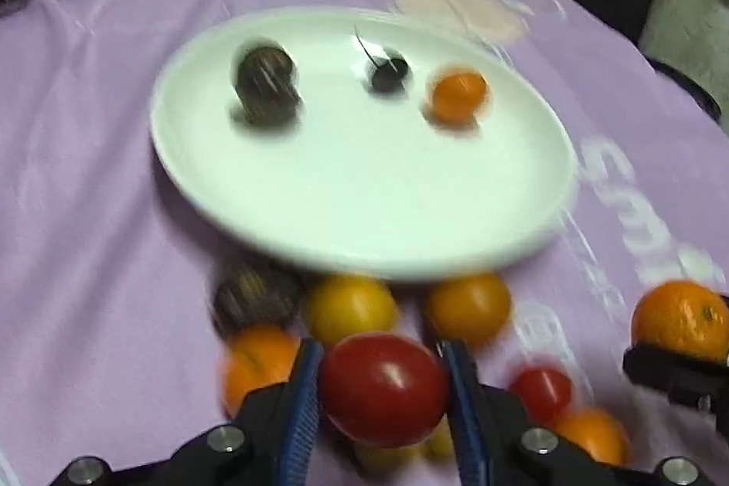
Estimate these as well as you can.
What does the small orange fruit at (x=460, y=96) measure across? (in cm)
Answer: 3.5cm.
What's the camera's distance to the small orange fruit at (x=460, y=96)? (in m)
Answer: 0.296m.
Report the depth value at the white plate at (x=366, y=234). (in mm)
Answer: 237mm.
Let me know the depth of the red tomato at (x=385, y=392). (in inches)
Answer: 3.9in.
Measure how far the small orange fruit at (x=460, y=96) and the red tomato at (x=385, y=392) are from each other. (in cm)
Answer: 23.6cm.
